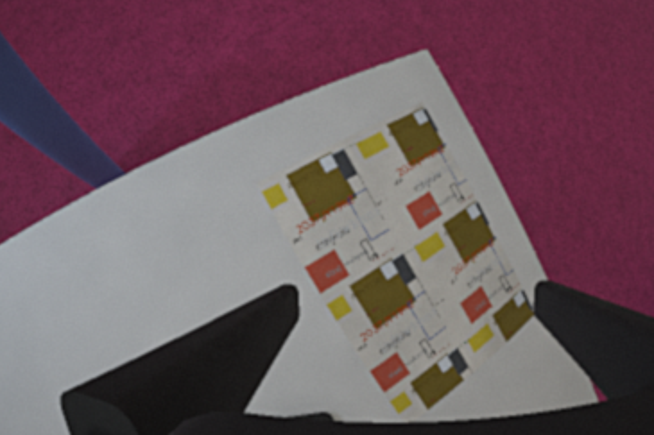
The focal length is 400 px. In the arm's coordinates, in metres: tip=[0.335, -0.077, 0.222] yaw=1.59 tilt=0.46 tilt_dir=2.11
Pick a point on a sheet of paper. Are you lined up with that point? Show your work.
Sheet of paper: pixel (402, 256)
Spot straight below the gripper: (303, 283)
Offset right in the image ≈ 0.103 m
Offset up in the image ≈ 0.028 m
Image right, in the arm's axes = (cos(yaw), sin(yaw)) = (cos(1.59), sin(1.59)) = (-0.019, 1.000)
Image up, in the arm's axes = (-sin(yaw), cos(yaw)) = (-1.000, -0.019)
Move = offset right × image right + offset up × image up = 0.103 × (-0.019, 1.000) + 0.028 × (-1.000, -0.019) = (-0.030, 0.102) m
Target = tip + move = (0.335, -0.077) + (-0.030, 0.102) = (0.305, 0.025) m
Distance to move = √((-0.030)² + 0.102²) = 0.106 m
Lined up (within 0.02 m)? 0.106 ≥ 0.02, so no
